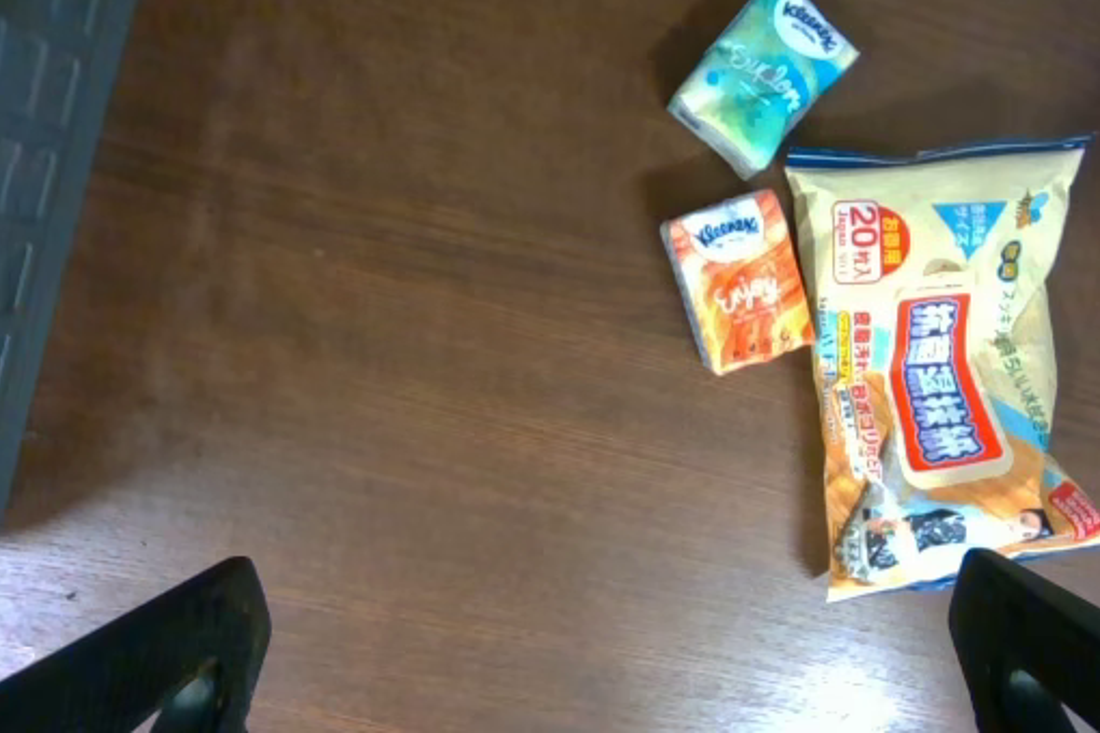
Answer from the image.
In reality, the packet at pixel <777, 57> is 5 cm wide.
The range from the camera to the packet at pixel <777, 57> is 31 cm.
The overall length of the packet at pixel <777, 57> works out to 7 cm.
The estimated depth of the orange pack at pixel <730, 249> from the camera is 31 cm.
